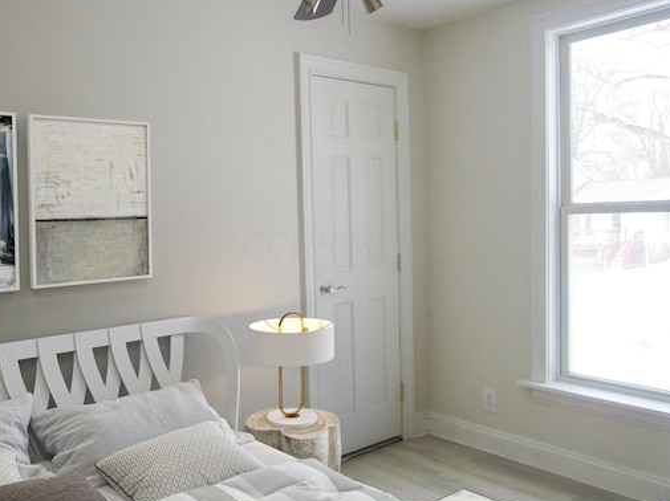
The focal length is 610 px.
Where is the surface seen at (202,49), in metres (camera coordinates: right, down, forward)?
(-0.65, -0.98, 2.94)

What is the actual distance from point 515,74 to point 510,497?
89.2 inches

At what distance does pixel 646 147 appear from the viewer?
3020 mm

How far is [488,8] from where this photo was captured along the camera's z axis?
11.5 feet

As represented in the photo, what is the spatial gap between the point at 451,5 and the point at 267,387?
2.37 m

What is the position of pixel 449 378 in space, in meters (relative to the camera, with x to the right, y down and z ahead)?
(0.73, 0.82, 3.92)

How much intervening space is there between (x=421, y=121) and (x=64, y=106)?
2.23m

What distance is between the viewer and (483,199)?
3648 mm

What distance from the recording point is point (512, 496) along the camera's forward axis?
3.06 m

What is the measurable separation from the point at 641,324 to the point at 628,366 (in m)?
0.24

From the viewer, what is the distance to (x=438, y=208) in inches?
155

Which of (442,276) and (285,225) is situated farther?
(442,276)

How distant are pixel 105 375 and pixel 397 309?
1.86 meters

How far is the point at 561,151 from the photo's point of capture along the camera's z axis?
334 centimetres

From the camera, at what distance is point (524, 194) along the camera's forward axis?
342 centimetres

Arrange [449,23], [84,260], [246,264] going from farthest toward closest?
[449,23]
[246,264]
[84,260]

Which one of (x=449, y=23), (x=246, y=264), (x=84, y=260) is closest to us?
(x=84, y=260)

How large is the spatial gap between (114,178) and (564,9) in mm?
2417

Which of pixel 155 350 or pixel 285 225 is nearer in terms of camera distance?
pixel 155 350

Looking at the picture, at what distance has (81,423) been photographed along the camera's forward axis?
2.20m

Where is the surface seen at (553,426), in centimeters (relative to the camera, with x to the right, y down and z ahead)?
(120, 96, 336)

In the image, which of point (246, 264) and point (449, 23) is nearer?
point (246, 264)

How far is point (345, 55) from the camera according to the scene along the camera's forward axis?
3516mm
